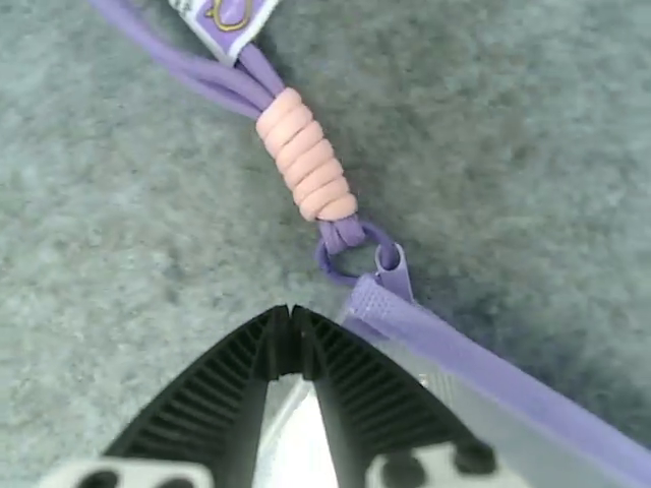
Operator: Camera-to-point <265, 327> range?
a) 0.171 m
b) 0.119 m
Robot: b
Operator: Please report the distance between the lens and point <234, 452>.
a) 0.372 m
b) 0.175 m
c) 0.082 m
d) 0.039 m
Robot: c
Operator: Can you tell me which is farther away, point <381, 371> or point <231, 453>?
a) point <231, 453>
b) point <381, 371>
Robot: b
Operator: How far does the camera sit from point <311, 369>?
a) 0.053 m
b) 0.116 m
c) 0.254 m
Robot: b
